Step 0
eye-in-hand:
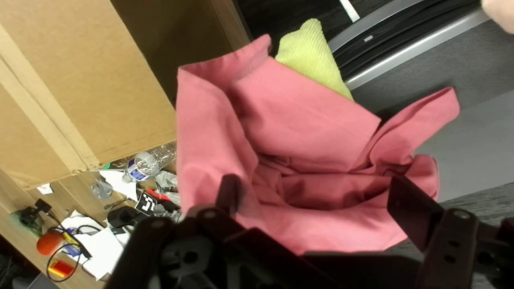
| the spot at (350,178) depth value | 21 centimeters |
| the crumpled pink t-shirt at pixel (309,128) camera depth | 19 centimeters |
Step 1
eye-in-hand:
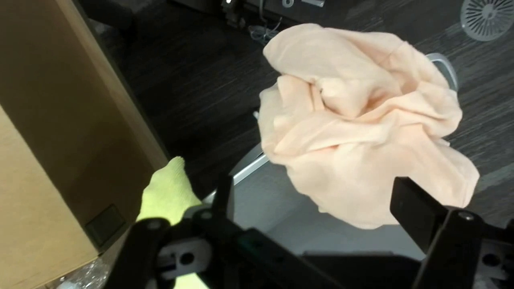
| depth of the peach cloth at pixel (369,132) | 21 centimeters |
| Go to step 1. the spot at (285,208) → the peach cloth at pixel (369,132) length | 12 centimeters |
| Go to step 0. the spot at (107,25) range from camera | 31 centimeters |
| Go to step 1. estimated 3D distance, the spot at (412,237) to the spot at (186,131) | 129 centimeters |
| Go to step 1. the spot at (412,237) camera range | 14 centimeters |
